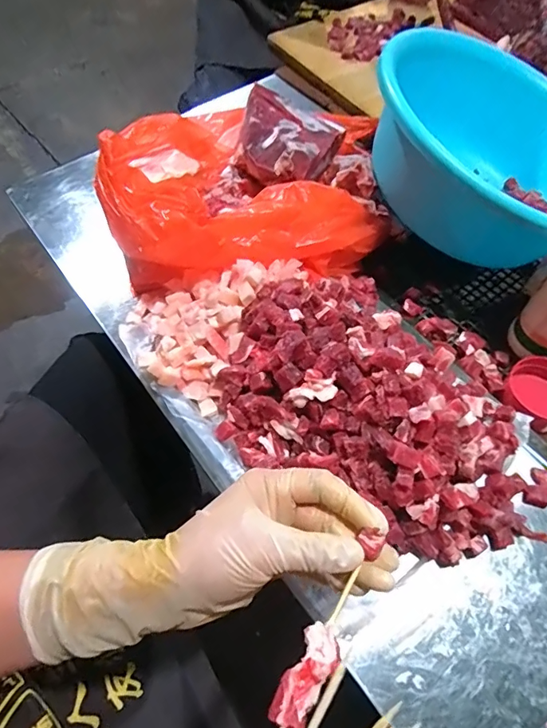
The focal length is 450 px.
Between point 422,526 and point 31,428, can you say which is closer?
point 422,526

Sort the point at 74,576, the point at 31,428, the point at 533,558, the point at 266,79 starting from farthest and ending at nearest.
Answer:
the point at 266,79 > the point at 31,428 > the point at 533,558 > the point at 74,576

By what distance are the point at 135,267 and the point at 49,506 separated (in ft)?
0.831

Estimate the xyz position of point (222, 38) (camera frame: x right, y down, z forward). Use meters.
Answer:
(-0.097, -0.625, 0.866)

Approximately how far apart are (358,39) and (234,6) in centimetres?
30.5

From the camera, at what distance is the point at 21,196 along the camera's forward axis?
571 mm

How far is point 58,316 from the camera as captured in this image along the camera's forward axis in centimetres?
114.3

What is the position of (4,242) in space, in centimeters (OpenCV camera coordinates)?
(-76.2, -34.5, 127.9)

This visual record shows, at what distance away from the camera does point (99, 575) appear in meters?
0.241

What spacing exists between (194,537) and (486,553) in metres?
0.236

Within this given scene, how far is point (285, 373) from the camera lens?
35.0cm

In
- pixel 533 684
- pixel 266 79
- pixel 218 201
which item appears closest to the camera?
pixel 533 684

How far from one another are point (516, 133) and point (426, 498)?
0.463 metres

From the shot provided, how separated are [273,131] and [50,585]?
45.6 cm

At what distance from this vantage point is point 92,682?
40.2 cm

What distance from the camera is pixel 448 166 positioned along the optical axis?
17.14 inches

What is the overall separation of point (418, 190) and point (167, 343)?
0.295 meters

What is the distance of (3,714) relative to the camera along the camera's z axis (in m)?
0.310

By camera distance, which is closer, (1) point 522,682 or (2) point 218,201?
(1) point 522,682

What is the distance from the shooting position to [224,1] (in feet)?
2.891

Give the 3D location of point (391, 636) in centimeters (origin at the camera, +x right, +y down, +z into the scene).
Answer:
(8.4, 19.3, 32.0)

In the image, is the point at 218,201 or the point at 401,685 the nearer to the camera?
the point at 401,685

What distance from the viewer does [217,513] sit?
254mm
